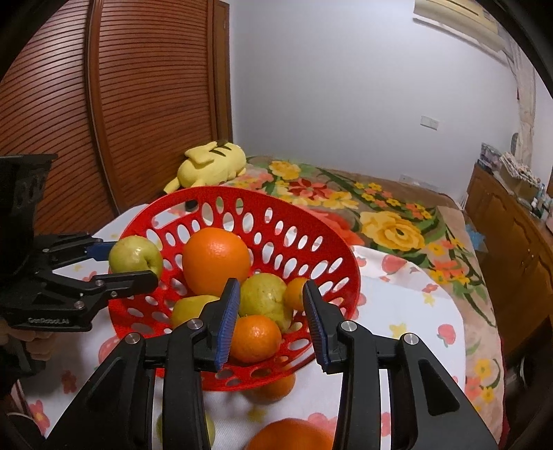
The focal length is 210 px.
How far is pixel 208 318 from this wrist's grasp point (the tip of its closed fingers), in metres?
0.05

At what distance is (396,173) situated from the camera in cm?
173.1

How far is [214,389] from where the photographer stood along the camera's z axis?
0.292 feet

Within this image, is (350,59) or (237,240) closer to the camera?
(237,240)

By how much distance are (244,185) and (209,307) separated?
1.02 meters

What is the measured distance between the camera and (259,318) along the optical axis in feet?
0.53

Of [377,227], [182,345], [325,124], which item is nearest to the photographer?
[182,345]

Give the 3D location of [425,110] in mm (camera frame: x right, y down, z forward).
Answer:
(1349, -1030, 1268)

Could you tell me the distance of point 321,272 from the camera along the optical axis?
237 millimetres

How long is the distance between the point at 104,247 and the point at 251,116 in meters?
2.19

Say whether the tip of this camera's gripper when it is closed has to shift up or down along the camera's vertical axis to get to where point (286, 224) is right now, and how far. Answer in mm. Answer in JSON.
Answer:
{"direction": "up", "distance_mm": 42}

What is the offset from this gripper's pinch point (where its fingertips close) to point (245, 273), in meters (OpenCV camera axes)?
(-0.029, 0.013, 0.102)

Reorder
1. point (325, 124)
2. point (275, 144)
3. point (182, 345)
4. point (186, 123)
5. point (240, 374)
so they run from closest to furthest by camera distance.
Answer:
point (182, 345) < point (240, 374) < point (186, 123) < point (325, 124) < point (275, 144)

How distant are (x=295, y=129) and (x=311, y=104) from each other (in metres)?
0.31

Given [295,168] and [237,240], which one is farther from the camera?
[295,168]

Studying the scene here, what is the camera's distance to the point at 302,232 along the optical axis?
25.5cm

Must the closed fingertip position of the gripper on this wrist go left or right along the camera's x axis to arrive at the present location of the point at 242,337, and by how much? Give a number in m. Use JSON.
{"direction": "left", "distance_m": 0.023}

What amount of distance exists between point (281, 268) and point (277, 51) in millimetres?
2087

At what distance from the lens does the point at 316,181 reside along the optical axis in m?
1.17

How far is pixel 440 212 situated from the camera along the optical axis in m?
0.92

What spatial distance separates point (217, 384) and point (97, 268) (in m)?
0.33

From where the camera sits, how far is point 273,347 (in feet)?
0.48

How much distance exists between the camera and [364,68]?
4.245 ft

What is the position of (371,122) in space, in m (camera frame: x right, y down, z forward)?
(0.893, -0.952, 1.573)

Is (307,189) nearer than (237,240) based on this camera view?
No

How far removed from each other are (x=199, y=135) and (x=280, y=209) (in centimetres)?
102.4

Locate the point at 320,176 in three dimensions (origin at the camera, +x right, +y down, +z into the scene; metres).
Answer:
(0.297, -0.318, 1.221)
